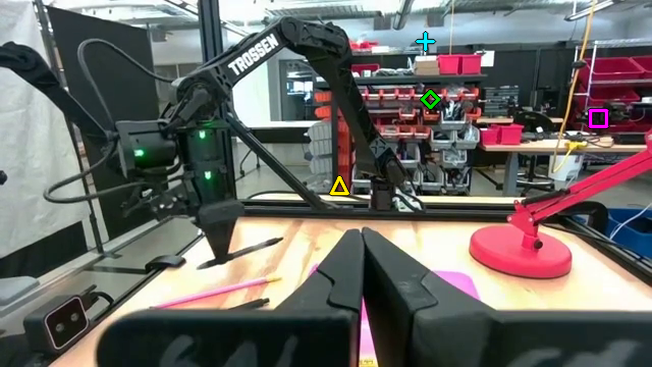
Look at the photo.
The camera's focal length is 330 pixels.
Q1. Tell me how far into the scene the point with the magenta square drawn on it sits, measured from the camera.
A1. 3.03 meters

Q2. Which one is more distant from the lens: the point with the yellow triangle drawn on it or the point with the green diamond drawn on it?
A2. the point with the yellow triangle drawn on it

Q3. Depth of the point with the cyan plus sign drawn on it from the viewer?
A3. 5.01 meters

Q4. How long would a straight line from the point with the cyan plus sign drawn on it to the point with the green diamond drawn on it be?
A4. 3.00 meters

